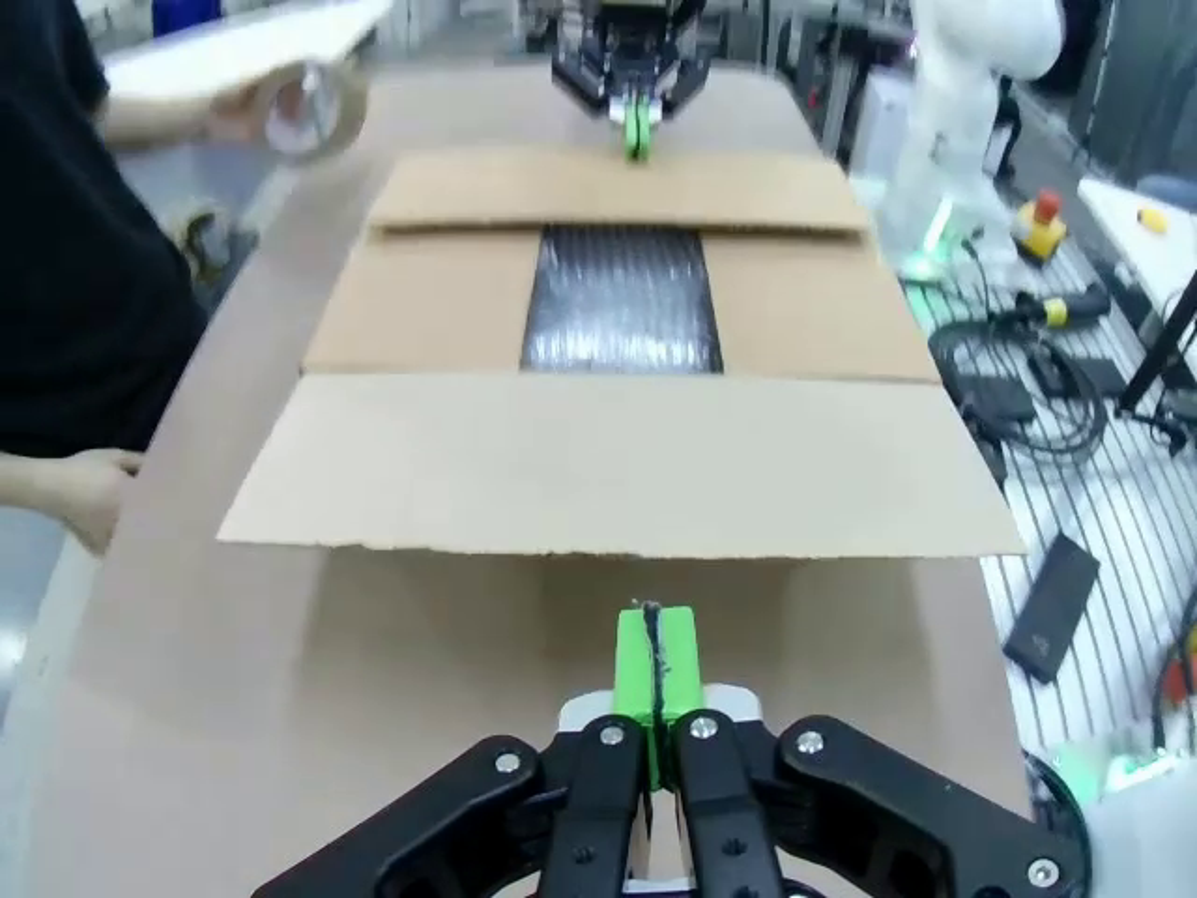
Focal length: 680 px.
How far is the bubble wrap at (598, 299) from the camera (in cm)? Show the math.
Actual span ≈ 10.4 cm
Opposite edges: (531, 298), (710, 302)
Span in pixels = √((710 − 531)² + (302 − 298)²) = 179 px
Distance = focal length × actual span / span in pixels = 680 × 10.4 / 179 = 39.5 cm
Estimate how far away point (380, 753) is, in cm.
32.6
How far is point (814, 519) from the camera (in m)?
0.260
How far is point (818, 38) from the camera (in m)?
2.016
